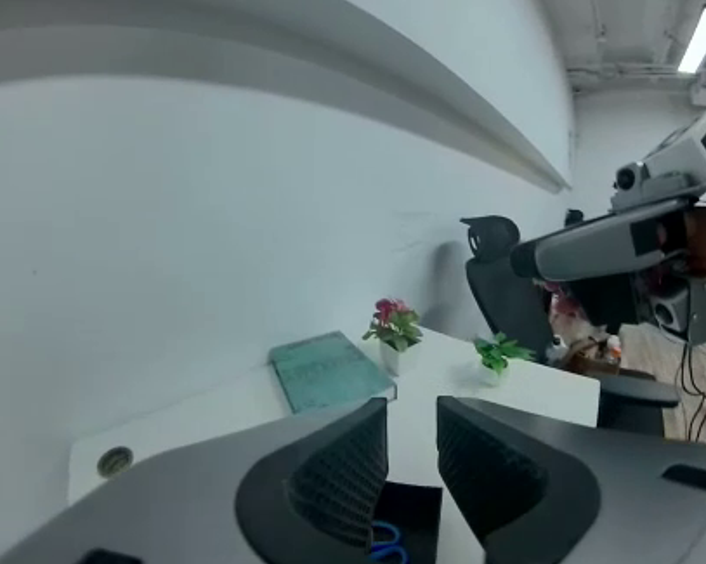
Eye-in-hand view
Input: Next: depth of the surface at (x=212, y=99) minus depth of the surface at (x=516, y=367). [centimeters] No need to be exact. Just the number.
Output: -8
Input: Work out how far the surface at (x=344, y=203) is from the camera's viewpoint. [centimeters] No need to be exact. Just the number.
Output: 62
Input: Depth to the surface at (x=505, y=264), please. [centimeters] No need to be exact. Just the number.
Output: 83
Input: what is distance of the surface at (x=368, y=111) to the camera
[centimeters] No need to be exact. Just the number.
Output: 60
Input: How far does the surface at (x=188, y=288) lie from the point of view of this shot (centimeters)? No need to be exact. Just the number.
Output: 44
